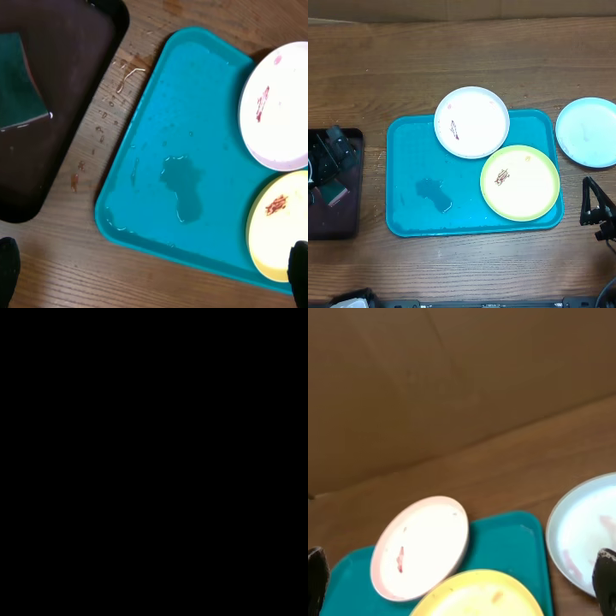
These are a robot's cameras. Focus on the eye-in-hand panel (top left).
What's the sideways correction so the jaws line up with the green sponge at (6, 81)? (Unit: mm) I'd say 152 millimeters to the left.
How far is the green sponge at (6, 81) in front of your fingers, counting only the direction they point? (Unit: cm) Approx. 21.8 centimeters.
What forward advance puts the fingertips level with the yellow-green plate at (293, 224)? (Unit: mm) That'd be 296 millimeters.
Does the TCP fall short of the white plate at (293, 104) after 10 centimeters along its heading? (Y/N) Y
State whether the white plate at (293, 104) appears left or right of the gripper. Pretty sure it's right.
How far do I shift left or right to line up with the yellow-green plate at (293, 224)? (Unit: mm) Should be 233 millimeters to the right.
